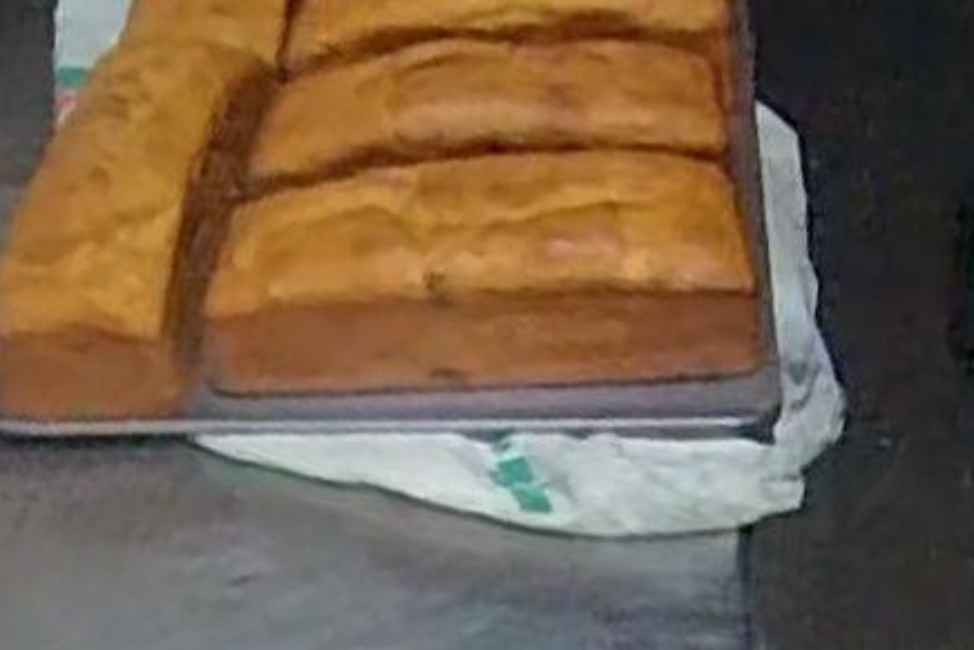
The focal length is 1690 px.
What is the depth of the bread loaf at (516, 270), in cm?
67.7
